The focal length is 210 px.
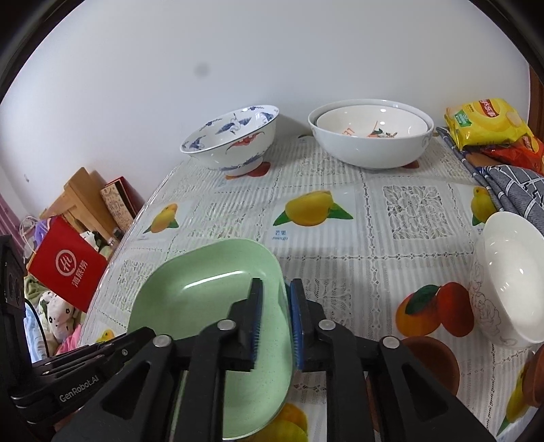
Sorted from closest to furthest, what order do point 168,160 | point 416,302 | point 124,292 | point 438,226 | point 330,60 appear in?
point 416,302, point 438,226, point 124,292, point 330,60, point 168,160

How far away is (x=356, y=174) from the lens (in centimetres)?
27.2

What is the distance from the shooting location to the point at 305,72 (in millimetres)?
304

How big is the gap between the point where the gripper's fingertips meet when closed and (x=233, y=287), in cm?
5.5

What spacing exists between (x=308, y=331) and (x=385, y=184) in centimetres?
22.5

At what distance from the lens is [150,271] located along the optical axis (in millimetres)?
249

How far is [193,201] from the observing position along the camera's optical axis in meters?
0.327

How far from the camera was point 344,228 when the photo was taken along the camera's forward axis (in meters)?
0.215

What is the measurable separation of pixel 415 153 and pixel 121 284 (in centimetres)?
45.1

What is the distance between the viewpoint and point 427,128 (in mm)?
213

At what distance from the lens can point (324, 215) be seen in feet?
0.756

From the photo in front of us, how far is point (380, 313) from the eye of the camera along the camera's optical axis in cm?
14.8

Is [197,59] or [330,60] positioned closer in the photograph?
[330,60]

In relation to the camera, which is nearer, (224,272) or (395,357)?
(395,357)

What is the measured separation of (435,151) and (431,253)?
0.748 feet

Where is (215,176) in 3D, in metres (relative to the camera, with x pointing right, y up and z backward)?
(-0.114, 0.104, -0.372)

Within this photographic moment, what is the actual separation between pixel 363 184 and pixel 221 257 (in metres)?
0.189

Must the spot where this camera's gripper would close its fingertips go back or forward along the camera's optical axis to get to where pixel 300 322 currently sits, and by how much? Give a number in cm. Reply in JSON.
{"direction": "back", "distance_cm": 5.1}

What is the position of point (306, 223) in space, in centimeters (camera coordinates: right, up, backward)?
(3.4, 0.9, -23.1)

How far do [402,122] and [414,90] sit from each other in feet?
0.334

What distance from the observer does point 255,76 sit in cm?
32.3

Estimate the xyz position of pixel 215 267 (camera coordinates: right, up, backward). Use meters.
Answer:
(-0.054, -0.032, -0.178)

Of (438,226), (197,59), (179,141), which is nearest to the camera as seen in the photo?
(438,226)

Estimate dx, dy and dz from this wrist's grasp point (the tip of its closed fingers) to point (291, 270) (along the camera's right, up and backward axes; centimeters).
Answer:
(1.3, -0.1, -7.1)

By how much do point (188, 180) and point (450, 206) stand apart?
0.448 metres

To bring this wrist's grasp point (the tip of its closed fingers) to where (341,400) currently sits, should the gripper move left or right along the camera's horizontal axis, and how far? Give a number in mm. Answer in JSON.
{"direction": "right", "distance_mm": 16}

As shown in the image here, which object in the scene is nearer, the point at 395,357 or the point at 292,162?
the point at 395,357
